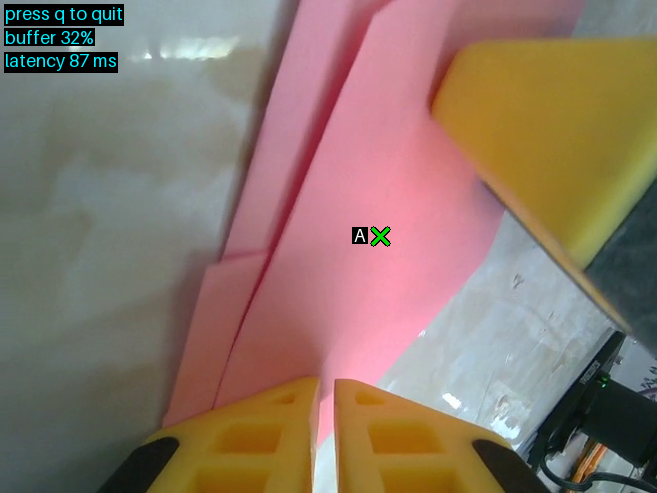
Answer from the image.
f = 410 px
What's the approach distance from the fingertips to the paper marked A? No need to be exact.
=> 0.01 m in the pointing direction.
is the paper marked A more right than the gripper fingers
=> Yes.
